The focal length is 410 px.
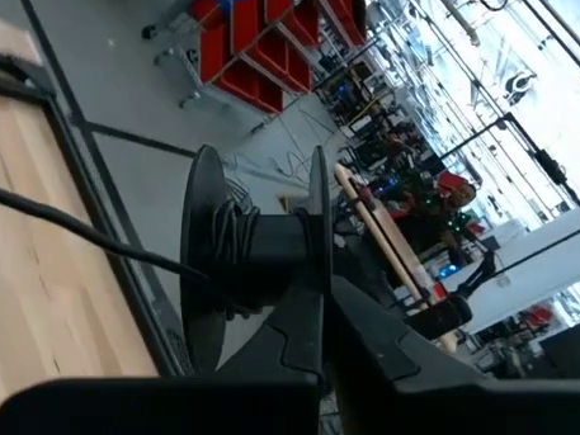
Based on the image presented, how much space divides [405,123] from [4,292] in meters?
4.536

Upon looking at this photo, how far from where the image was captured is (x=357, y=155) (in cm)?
475.0

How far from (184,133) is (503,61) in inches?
127.74

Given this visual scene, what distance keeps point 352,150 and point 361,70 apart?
3.004 ft

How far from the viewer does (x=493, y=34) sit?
405.9 centimetres

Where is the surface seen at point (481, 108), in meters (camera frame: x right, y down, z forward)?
(1.954, -1.114, 4.201)

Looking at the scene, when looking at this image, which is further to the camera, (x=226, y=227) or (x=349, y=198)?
(x=349, y=198)

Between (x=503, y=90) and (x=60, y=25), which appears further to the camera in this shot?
(x=503, y=90)

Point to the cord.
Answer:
[28,207]

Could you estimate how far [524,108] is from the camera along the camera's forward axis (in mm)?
4058

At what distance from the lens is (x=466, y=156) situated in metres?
4.260

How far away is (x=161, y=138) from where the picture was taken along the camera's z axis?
250.6 centimetres

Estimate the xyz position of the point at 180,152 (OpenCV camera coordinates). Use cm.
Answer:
(-69.8, -41.3, 261.2)

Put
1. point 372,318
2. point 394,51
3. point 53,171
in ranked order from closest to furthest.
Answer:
point 372,318
point 53,171
point 394,51

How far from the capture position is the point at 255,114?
13.388ft

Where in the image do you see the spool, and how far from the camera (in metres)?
[251, 255], 0.122 metres

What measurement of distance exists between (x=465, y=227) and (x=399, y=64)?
2336mm

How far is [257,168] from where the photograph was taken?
11.703 ft

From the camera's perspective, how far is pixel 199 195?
0.390ft
